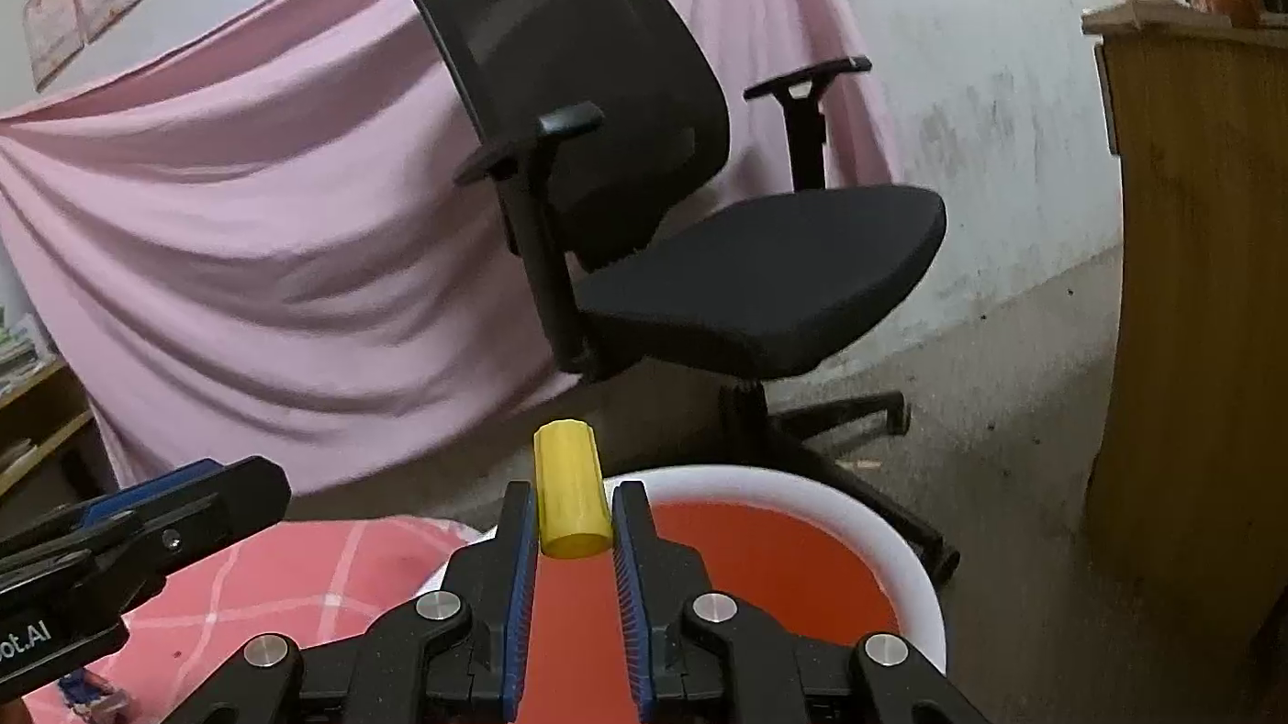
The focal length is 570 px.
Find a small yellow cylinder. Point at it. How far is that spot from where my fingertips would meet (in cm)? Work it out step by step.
Where the fingertips would meet: pixel (569, 508), depth ≈ 12.9 cm
Small yellow cylinder: pixel (569, 502), depth ≈ 11.4 cm
Ahead = object depth - fingertip depth = 11.4 - 12.9 = -1.5 cm
Right of the fingertips ≈ 0.0 cm
Down from the fingertips ≈ -0.6 cm
Total distance = √(ahead² + right² + down²) = √((-1.5)² + 0.0² + (-0.6)²) = 1.6 cm
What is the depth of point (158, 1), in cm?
77.8
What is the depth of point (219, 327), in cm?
95.2
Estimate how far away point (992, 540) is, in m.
0.65
